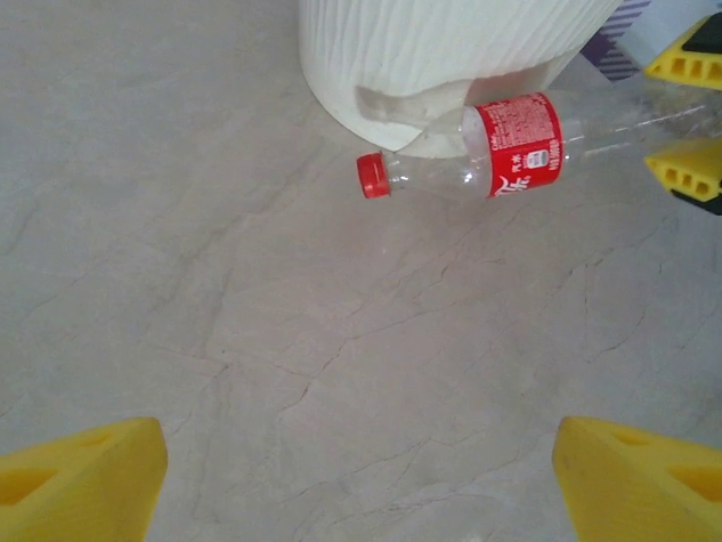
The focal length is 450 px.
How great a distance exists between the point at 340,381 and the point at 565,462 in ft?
0.729

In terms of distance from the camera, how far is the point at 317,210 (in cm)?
34.8

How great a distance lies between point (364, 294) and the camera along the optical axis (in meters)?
0.329

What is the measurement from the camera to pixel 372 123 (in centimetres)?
36.2

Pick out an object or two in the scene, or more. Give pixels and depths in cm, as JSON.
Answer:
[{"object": "bin", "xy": [454, 47], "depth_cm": 27.4}]

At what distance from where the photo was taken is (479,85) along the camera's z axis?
0.997 feet

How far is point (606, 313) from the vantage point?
1.198ft

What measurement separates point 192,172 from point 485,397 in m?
0.273

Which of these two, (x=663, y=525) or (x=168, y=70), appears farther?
(x=168, y=70)

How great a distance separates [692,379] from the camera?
0.359 m

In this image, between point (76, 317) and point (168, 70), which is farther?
point (168, 70)

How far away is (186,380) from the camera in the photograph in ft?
0.929

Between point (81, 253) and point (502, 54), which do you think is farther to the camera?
point (81, 253)

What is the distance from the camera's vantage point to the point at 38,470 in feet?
0.225

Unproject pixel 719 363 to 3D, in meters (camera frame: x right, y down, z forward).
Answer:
(0.296, 0.076, 0.370)

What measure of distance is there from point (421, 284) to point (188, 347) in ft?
0.561

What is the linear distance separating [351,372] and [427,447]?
0.070 meters

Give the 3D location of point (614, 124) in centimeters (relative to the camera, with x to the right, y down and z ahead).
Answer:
(16.1, -9.3, 28.4)
